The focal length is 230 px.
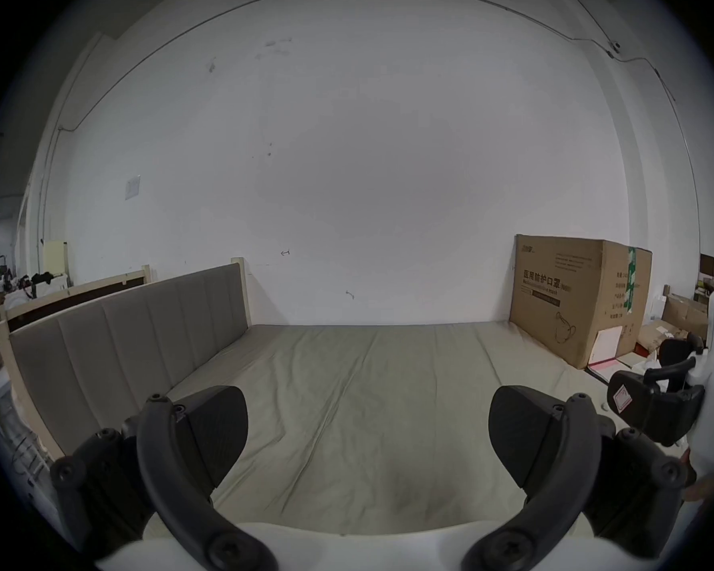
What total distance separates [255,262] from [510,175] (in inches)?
58.34

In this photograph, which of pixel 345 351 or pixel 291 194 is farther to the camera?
pixel 291 194

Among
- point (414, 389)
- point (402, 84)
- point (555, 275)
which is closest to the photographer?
point (414, 389)

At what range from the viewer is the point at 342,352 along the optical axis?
0.88 metres

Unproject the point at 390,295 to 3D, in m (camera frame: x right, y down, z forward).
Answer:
(0.167, 0.053, 1.148)

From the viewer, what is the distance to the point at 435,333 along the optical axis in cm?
102.5

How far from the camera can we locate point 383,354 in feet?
2.81

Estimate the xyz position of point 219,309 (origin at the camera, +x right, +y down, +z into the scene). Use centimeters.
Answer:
(-61.9, 11.0, 90.9)

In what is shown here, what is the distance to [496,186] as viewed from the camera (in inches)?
39.14

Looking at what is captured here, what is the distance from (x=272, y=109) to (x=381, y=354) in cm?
138.8

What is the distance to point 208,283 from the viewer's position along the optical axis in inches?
32.95

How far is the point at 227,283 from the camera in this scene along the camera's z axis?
987 millimetres

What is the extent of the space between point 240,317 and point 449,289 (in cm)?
109.7

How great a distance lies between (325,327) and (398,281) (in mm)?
445

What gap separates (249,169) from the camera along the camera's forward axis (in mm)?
1055

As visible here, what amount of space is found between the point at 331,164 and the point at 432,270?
0.74 meters

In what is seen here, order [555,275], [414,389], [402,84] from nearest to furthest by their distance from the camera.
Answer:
[414,389] < [555,275] < [402,84]

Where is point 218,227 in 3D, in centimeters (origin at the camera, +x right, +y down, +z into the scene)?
(-79.2, -32.8, 112.5)

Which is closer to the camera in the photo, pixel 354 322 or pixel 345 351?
pixel 345 351

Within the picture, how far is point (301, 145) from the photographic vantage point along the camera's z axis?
3.339 feet

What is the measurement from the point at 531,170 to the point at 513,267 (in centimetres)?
59.2

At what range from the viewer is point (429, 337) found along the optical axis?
987 mm
